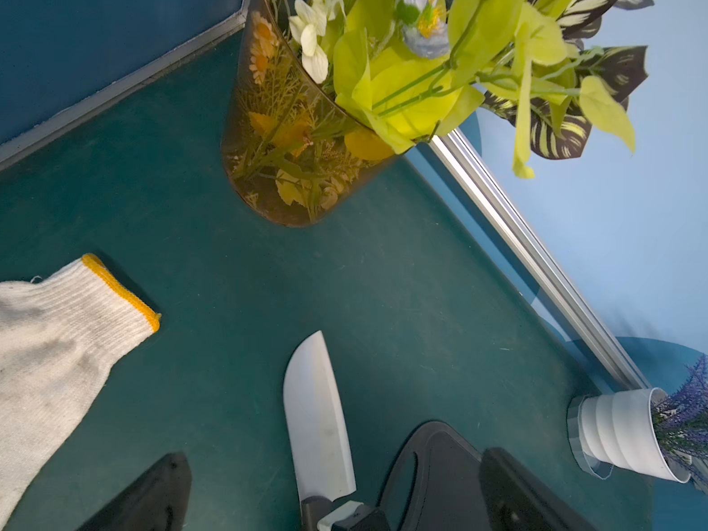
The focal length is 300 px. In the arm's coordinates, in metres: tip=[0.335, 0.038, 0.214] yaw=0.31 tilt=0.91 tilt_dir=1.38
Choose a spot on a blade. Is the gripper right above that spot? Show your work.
Blade: pixel (313, 404)
Where the gripper would land: (214, 402)
Gap right in the picture ≈ 0.092 m
Gap up in the picture ≈ -0.005 m
Picture right, in the arm's axes = (cos(yaw), sin(yaw)) = (cos(0.31), sin(0.31)) = (0.952, 0.305)
Picture up, in the arm's axes = (-sin(yaw), cos(yaw)) = (-0.305, 0.952)
Move = gap right × picture right + gap up × picture up = 0.092 × (0.952, 0.305) + (-0.005) × (-0.305, 0.952) = (0.089, 0.023) m
Goal = tip + move = (0.335, 0.038) + (0.089, 0.023) = (0.424, 0.061) m
Distance to move = √(0.089² + 0.023²) = 0.092 m
Lined up (within 0.02 m)? 0.092 ≥ 0.02, so no
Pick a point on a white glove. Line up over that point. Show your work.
White glove: pixel (19, 352)
Where the gripper would land: (214, 402)
Gap right in the picture ≈ -0.128 m
Gap up in the picture ≈ 0.035 m
Picture right, in the arm's axes = (cos(yaw), sin(yaw)) = (cos(0.31), sin(0.31)) = (0.952, 0.305)
Picture up, in the arm's axes = (-sin(yaw), cos(yaw)) = (-0.305, 0.952)
Move = gap right × picture right + gap up × picture up = -0.128 × (0.952, 0.305) + 0.035 × (-0.305, 0.952) = (-0.133, -0.006) m
Goal = tip + move = (0.335, 0.038) + (-0.133, -0.006) = (0.202, 0.032) m
Distance to move = √((-0.133)² + (-0.006)²) = 0.133 m
Lined up before the move (within 0.02 m)? 0.133 ≥ 0.02, so no
